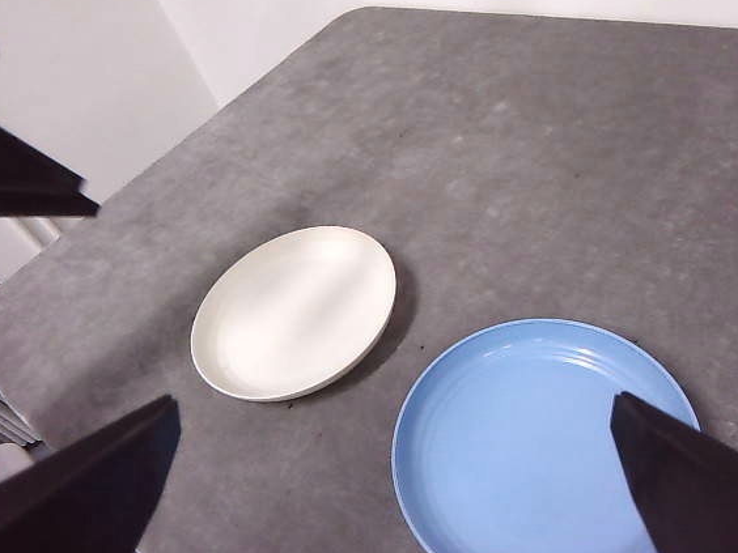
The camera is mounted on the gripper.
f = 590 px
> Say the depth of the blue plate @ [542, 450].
0.403 meters.
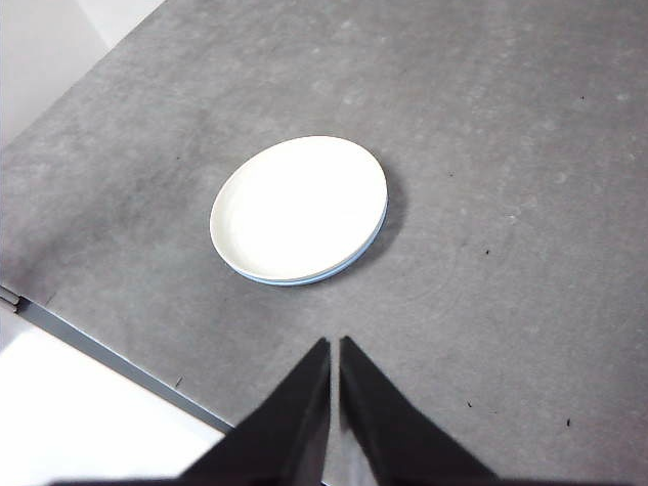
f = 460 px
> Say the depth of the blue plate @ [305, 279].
0.462 meters.
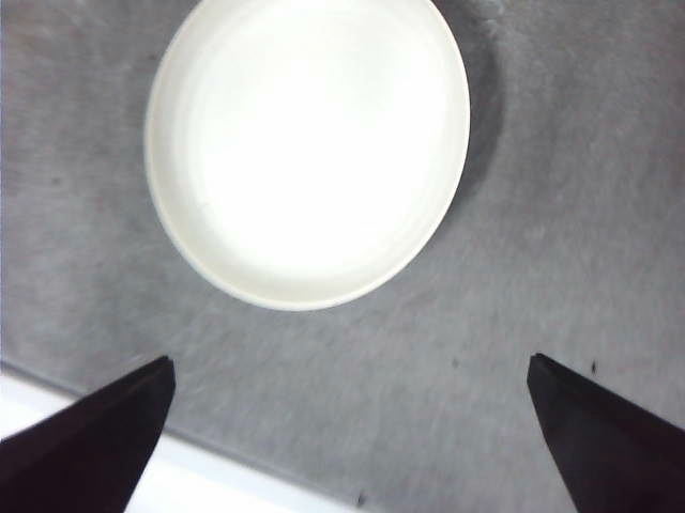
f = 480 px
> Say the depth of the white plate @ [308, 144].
0.308 meters.
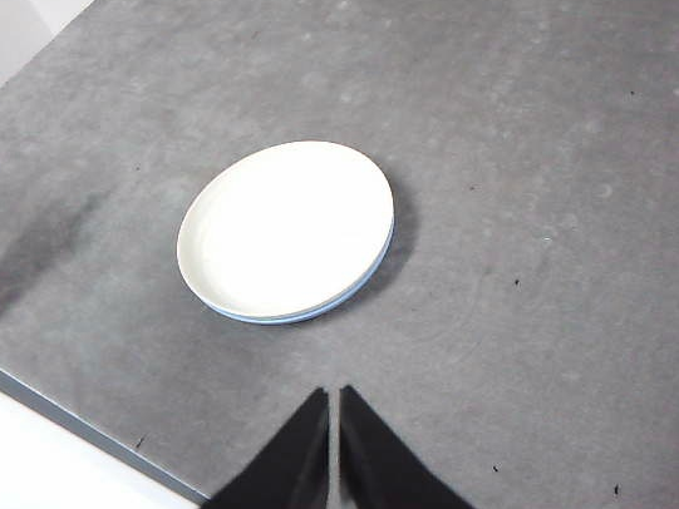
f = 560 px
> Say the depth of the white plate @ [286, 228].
0.531 meters.
